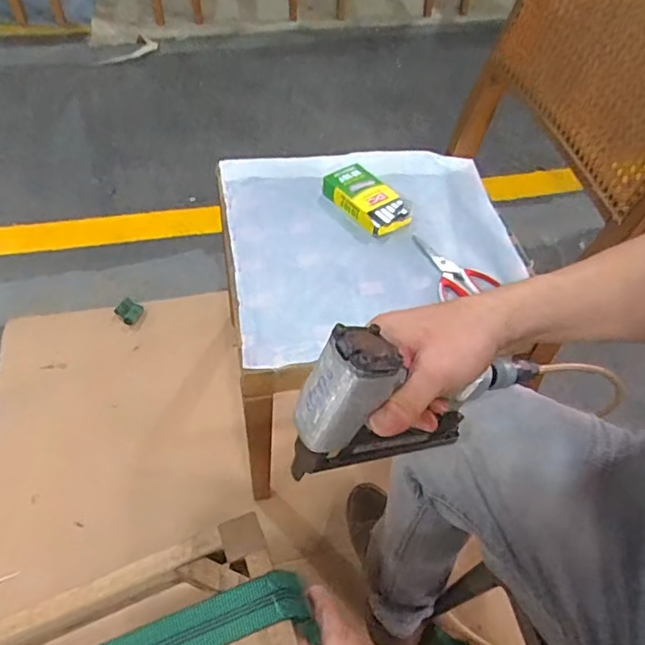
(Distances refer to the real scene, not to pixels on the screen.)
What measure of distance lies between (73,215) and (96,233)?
6.64 inches

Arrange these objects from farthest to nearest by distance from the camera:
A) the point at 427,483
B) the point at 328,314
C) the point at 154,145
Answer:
the point at 154,145, the point at 328,314, the point at 427,483

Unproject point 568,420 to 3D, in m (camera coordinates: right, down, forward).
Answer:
(0.243, 0.097, 0.528)

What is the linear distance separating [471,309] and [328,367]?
0.114 metres

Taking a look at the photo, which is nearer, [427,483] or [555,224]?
[427,483]

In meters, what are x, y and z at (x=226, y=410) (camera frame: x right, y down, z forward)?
(-0.198, 0.182, 1.108)

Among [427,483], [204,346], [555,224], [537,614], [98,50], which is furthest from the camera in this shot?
[98,50]

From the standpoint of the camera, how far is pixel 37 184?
1.545 meters

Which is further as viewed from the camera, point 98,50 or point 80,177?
point 98,50

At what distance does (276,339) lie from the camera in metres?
0.709

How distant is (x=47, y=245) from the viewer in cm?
142.5

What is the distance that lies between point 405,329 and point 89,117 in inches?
67.91

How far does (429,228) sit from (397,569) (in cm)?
50.7

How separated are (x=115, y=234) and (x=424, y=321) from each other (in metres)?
1.269

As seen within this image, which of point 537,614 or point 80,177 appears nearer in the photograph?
point 537,614

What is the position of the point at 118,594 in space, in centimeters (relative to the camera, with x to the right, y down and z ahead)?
(-20.0, 26.8, 52.5)

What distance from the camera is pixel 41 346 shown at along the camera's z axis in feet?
3.902

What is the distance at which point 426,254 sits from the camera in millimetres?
825

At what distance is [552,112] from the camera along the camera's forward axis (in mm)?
712

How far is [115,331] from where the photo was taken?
1.227 m

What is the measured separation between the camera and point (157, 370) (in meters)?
1.162

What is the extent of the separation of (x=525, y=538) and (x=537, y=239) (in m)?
1.212

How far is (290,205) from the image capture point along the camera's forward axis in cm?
87.4
